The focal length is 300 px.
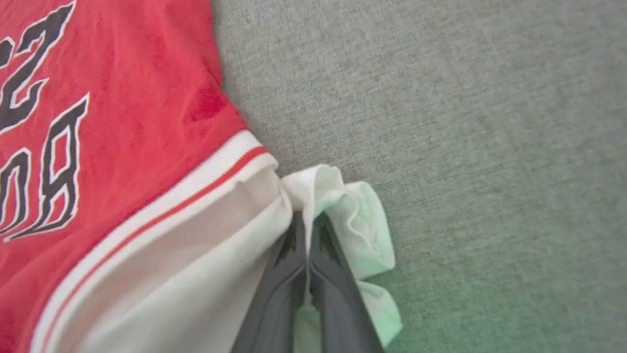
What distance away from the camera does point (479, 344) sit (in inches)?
3.24

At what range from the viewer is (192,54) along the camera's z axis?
122 mm

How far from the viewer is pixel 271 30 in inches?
4.88

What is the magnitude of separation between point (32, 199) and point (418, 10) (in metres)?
0.179

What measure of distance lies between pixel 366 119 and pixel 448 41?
3.8cm

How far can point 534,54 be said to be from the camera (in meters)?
0.095

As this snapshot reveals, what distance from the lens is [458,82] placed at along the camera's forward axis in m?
0.099

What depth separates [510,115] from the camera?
9.3cm

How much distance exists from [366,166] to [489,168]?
0.120ft

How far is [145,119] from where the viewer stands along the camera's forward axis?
12.1 cm

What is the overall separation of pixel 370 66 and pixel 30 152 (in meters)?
0.160

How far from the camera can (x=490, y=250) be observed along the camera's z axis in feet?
0.283

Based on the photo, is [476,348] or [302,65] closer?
[476,348]

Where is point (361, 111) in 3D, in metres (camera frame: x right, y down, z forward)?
(0.016, -0.022, 0.105)

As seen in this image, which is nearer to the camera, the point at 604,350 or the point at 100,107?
the point at 604,350

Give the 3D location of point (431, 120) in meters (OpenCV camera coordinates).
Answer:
(0.038, -0.018, 0.098)

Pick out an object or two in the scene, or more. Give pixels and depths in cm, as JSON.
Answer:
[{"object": "garment", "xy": [71, 147], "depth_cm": 13.1}]

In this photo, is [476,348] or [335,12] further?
[335,12]
